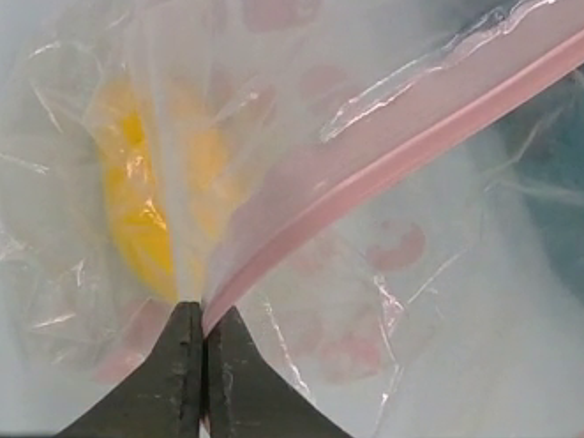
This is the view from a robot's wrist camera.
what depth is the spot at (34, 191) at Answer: 0.335 meters.
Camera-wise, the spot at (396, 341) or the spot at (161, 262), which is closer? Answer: The spot at (161, 262).
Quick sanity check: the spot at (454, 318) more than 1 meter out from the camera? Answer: Nope.
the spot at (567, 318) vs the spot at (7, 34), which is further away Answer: The spot at (567, 318).
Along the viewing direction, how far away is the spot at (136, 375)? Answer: 0.101 meters.
